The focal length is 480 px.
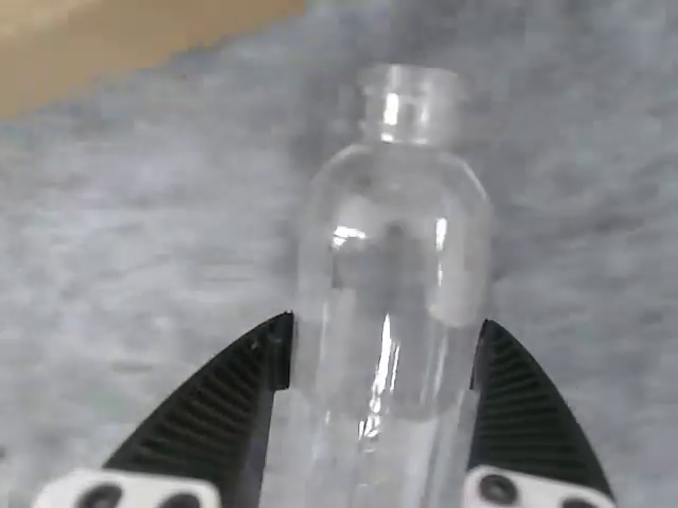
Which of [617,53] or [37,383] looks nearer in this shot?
[617,53]

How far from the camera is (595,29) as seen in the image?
4.43 inches

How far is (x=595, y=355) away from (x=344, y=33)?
0.112m

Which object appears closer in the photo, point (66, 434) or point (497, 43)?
point (497, 43)

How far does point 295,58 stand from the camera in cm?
12.6

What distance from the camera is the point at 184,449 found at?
8.6 centimetres

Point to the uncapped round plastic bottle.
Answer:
[392,266]

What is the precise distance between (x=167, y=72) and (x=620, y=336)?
144 mm

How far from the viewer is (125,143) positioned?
0.136 m

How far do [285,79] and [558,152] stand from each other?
0.073 meters

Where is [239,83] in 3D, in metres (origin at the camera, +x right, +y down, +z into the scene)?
(-0.029, -0.046, 0.129)

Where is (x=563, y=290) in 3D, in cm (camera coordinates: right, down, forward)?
(5.9, 1.0, 13.2)

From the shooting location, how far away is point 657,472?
0.148 metres

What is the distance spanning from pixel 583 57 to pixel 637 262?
5.5 centimetres

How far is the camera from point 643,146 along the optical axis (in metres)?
0.119

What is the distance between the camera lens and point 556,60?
0.115m

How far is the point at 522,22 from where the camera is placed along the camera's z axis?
113 mm
